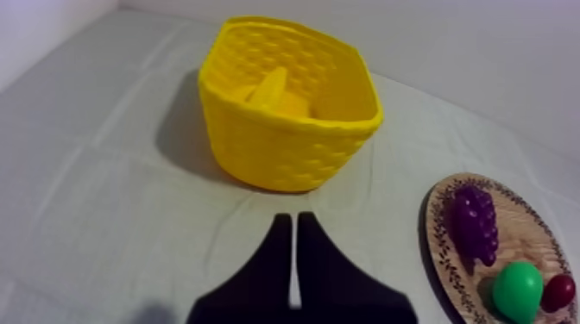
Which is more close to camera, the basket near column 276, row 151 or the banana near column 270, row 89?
the basket

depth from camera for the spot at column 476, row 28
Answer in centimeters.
59.9 centimetres

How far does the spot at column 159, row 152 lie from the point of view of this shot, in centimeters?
36.9 centimetres

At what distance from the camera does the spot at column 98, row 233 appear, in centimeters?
26.8 centimetres

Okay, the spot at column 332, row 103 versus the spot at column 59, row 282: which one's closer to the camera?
the spot at column 59, row 282

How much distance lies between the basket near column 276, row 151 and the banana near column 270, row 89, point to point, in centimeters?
21.6 centimetres

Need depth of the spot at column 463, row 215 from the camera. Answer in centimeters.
37.6 centimetres

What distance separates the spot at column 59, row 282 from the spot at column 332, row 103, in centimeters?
40.2 centimetres

